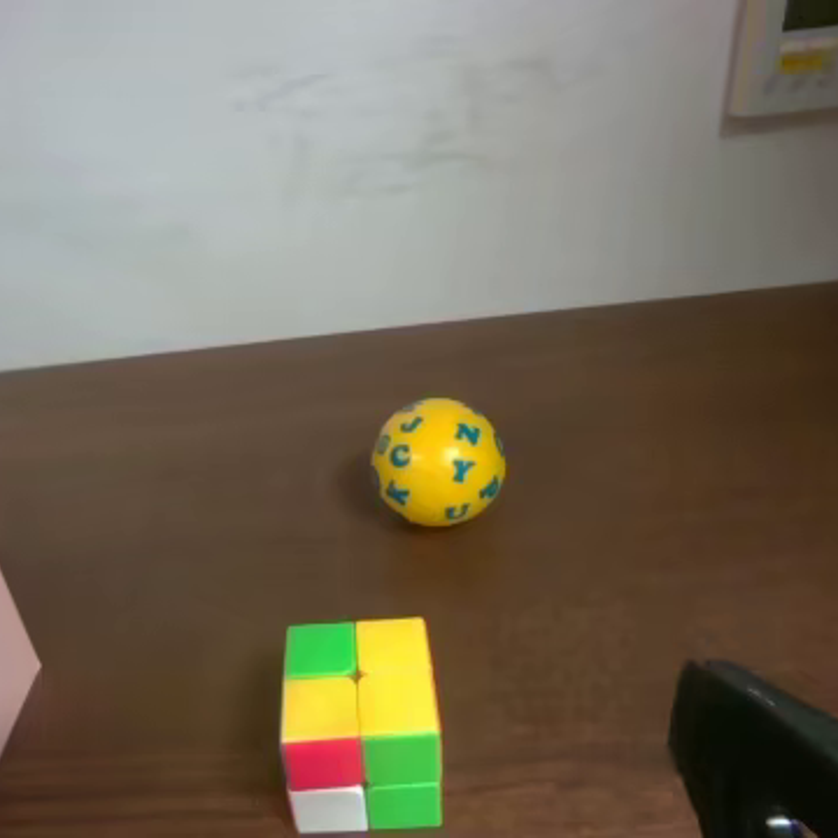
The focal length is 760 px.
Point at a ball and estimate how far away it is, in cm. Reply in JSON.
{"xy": [438, 450], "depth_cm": 35.6}
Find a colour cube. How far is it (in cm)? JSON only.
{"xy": [361, 720], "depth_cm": 23.3}
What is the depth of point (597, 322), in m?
0.60
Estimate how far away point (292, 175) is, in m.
0.56
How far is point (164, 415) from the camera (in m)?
0.53
